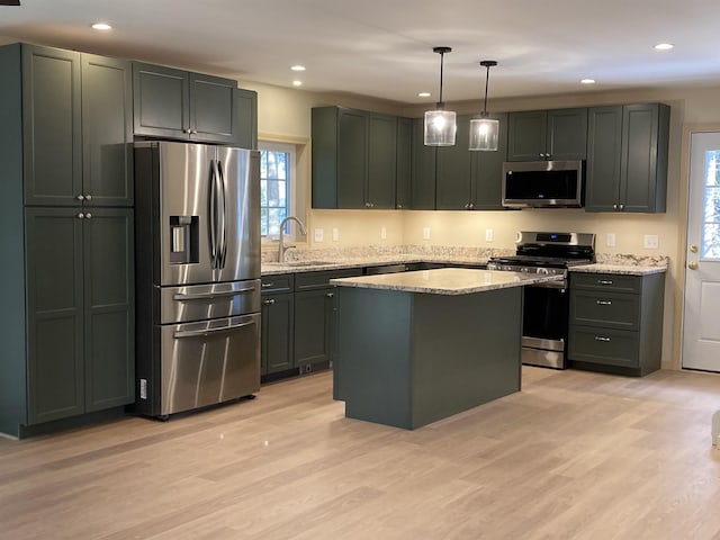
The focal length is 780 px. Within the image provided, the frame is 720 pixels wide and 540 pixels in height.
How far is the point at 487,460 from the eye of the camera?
423 centimetres

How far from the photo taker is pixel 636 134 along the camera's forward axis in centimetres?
664

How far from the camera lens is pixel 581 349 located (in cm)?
669

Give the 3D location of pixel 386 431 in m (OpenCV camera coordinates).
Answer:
(0.16, 0.99, 4.78)

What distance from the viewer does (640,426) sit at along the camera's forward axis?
4961 millimetres

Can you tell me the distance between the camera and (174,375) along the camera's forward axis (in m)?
4.94

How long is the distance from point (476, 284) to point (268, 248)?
2.47 metres

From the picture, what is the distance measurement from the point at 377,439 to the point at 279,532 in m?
1.45

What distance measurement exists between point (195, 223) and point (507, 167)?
11.4 feet

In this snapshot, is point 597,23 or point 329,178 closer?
point 597,23

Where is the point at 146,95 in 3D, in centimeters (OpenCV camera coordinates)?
(-136, -112, 495)

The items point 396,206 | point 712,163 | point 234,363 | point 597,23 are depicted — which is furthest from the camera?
point 396,206

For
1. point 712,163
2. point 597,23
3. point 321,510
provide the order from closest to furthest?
1. point 321,510
2. point 597,23
3. point 712,163

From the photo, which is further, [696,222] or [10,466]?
[696,222]

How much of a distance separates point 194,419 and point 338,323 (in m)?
1.12

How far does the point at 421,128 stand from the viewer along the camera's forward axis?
7.90 meters

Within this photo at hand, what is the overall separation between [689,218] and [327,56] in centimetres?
346

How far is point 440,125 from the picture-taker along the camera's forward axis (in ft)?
16.2

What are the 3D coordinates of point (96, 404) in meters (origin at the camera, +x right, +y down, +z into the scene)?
(-1.62, 0.83, 4.77)

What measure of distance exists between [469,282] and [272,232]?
2.52 metres

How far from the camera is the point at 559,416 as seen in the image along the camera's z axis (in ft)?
17.0

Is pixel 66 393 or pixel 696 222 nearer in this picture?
pixel 66 393

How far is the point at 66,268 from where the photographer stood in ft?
15.0
